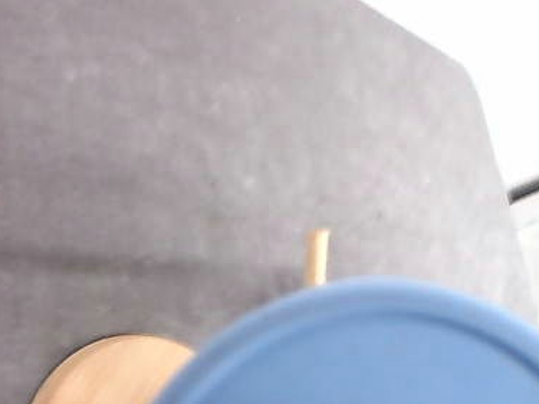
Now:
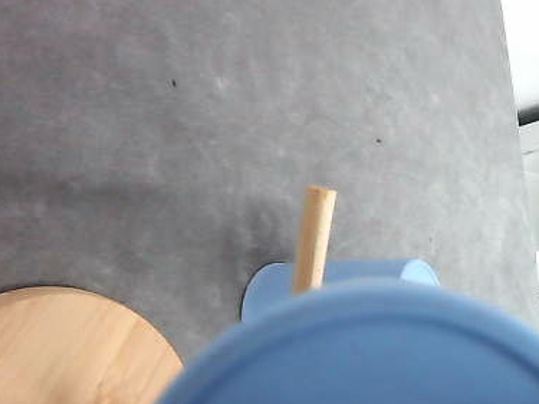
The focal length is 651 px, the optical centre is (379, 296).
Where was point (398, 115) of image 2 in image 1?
[395, 195]
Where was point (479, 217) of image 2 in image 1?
[477, 275]
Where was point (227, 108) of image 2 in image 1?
[254, 200]
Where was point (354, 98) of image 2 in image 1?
[355, 184]
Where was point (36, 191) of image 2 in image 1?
[121, 268]
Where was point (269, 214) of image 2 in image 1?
[292, 278]
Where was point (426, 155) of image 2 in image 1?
[422, 226]
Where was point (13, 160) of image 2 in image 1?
[105, 246]
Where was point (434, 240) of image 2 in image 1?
hidden
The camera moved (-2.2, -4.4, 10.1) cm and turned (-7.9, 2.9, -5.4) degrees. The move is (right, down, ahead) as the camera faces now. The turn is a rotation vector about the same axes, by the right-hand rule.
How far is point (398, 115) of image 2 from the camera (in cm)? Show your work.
Match in image 1: (395, 195)
Lens distortion: small
Corrected for the turn = (395, 195) rotated by (7.9, -2.9, 5.4) degrees = (376, 101)
Disparity in x = 376 - 398 = -22 px
Pixels from centre = 376 - 379 = -3 px
Depth = (focal length · move right - pixels from centre · move ahead) / disparity = (651 · (-2.2) - (-3) · 10.1) / (-22) = (-1432.2 - (-30.3)) / (-22) = -1401.9 / (-22) = 63.7 cm
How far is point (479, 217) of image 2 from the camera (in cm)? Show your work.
Match in image 1: (477, 275)
Lens distortion: small
Corrected for the turn = (477, 275) rotated by (7.9, -2.9, 5.4) degrees = (450, 193)
Disparity in x = 450 - 479 = -29 px
Pixels from centre = 450 - 379 = 71 px
Depth = (focal length · move right - pixels from centre · move ahead) / disparity = (651 · (-2.2) - 71 · 10.1) / (-29) = (-1432.2 - 717.1) / (-29) = -2149.3 / (-29) = 74.1 cm
